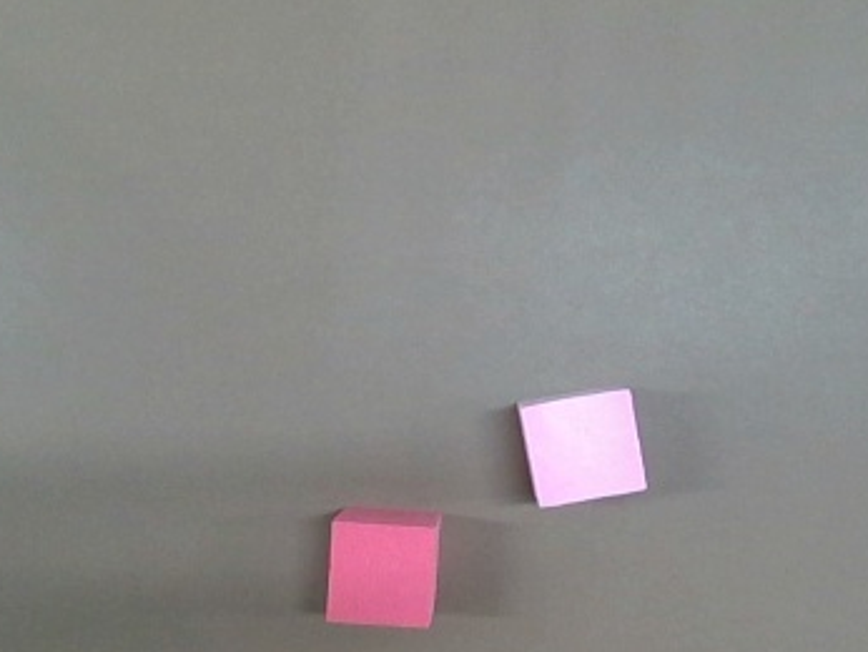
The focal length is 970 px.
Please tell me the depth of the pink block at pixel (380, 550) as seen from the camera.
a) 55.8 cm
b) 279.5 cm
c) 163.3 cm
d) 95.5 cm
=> a
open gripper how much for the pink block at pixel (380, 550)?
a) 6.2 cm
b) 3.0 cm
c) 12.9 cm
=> a
